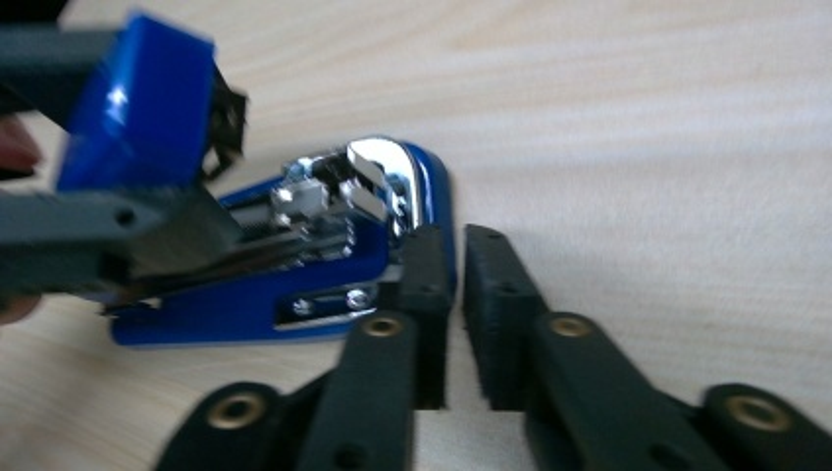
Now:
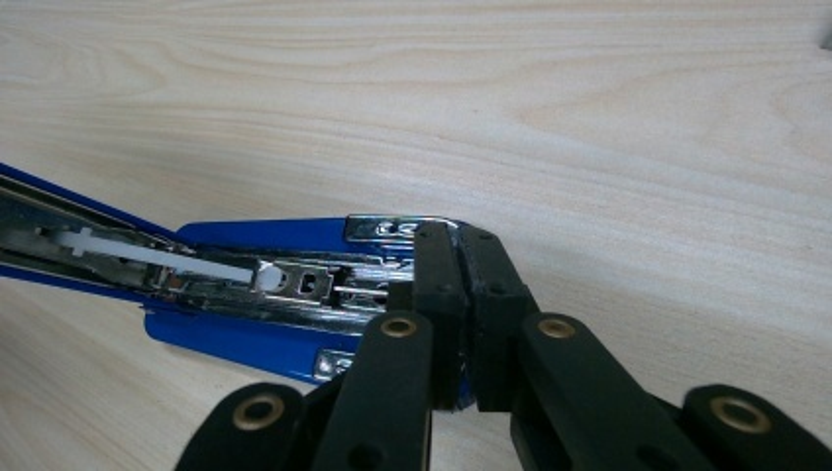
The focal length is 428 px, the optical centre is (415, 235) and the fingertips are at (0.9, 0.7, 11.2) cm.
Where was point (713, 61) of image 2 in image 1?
out of view
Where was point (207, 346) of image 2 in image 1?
[176, 337]
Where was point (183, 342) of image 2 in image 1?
[153, 340]
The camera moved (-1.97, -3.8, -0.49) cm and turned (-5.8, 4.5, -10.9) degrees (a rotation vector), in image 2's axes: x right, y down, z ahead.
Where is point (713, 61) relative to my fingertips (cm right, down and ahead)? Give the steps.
In image 1: out of view, so can't triangulate
Depth ≈ 13.7 cm
Right of the camera = (x − centre x) × depth ÷ focal length = (713 − 415) × 13.7 ÷ 428 = 9.5 cm
Down from the camera = (y − centre y) × depth ÷ focal length = (61 − 235) × 13.7 ÷ 428 = -5.6 cm
From the fingertips = (right, down, depth) − fingertips = (9.5, -5.6, 13.7) − (0.9, 0.7, 11.2) = (8.6, -6.3, 2.5) cm
Would closing now pinch that exact spot? no
